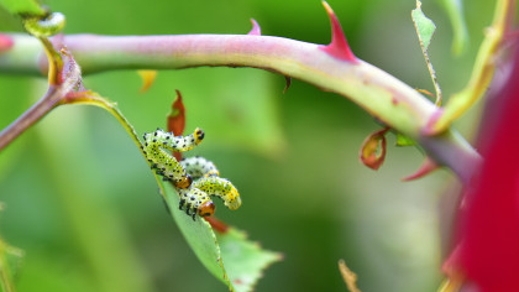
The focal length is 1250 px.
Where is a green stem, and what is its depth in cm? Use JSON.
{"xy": [239, 53], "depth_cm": 24.0}
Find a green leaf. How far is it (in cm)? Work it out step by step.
Pixel: (221, 249)
Endpoints: (158, 182), (257, 280)
Size in pixels = sqrt((257 - 158)**2 + (280 - 182)**2) = 139 px
True size ~ 3.1 cm
Depth = focal length * true size / size in pixels = 1250 * 3.1 / 139 = 27.9 cm
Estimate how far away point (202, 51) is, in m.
0.244
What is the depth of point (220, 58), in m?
0.242
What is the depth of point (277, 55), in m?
0.237
